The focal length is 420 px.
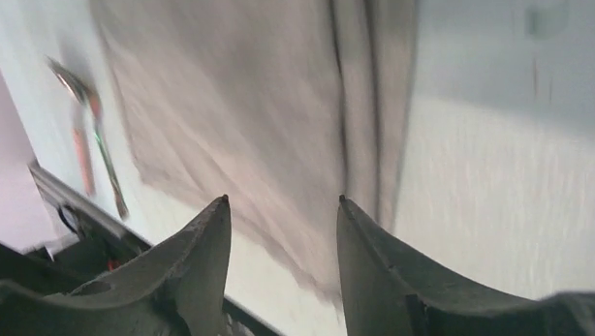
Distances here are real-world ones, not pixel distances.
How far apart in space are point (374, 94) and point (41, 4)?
15.21 inches

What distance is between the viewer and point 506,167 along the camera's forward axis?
0.518 feet

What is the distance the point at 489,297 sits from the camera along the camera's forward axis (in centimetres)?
6.6

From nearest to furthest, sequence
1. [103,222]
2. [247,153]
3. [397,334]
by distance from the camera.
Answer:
1. [397,334]
2. [247,153]
3. [103,222]

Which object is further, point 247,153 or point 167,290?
point 247,153

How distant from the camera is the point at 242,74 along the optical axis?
0.786 ft

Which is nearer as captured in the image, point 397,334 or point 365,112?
point 397,334

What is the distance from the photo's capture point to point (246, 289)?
353 millimetres

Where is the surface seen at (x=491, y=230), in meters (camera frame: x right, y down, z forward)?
(0.080, 0.026, 0.174)

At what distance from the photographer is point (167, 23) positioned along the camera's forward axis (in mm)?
269

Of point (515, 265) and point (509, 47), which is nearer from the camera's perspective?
point (509, 47)

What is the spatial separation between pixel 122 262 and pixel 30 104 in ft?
0.877

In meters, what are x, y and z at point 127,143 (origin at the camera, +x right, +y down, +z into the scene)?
(-0.165, -0.024, 0.399)

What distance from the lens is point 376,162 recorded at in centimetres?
19.9

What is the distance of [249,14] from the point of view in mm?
215

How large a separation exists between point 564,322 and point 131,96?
1.188ft

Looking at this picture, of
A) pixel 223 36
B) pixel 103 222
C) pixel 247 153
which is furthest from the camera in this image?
pixel 103 222

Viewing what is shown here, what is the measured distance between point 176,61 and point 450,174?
0.642 ft

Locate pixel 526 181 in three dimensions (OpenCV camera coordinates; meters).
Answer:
(0.084, 0.005, 0.155)

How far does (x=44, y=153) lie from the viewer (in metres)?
0.647

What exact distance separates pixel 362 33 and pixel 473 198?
0.271 ft

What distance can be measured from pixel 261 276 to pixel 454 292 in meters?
0.269

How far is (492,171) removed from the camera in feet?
0.533
